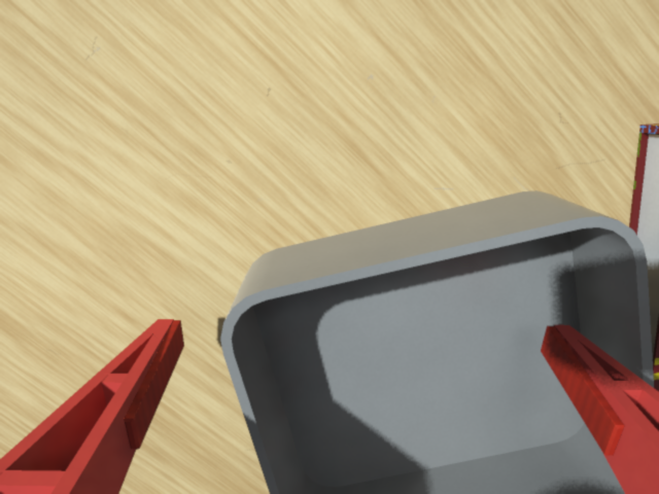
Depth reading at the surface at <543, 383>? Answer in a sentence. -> It's roughly 0.148 meters from the lens.
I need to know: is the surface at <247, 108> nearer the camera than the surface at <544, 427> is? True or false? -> true
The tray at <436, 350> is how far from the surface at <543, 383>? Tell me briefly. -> Somewhere around 0.035 meters.
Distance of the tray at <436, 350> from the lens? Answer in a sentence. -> I'd say 0.144 meters.
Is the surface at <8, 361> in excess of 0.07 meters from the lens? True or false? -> true
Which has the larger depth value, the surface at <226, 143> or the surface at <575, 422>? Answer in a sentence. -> The surface at <575, 422> lies farther out.
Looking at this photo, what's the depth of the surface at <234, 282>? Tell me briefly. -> Close to 0.141 meters.
